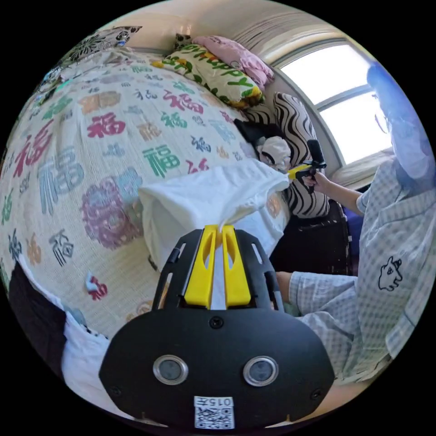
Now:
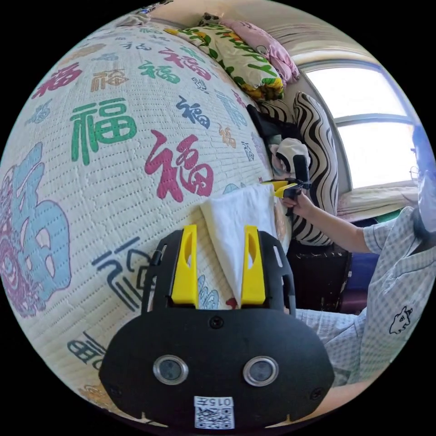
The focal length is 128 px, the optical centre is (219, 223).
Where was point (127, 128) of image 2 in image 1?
[175, 160]
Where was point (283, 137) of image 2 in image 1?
[266, 137]
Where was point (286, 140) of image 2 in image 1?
[268, 140]
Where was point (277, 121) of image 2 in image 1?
[261, 125]
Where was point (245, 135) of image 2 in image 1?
[234, 146]
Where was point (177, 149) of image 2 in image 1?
[199, 167]
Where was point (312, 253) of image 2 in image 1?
[311, 224]
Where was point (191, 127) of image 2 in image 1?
[202, 154]
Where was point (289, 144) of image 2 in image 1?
[270, 142]
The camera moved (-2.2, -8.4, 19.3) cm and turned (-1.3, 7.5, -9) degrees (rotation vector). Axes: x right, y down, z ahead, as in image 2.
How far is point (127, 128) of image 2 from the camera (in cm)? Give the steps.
Same point in image 1: (175, 160)
Lens distortion: too large to triangulate
Estimated depth ≈ 10.4 cm
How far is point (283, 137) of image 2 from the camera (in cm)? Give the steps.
Same point in image 1: (266, 137)
Lens distortion: too large to triangulate
Estimated depth ≈ 49.2 cm
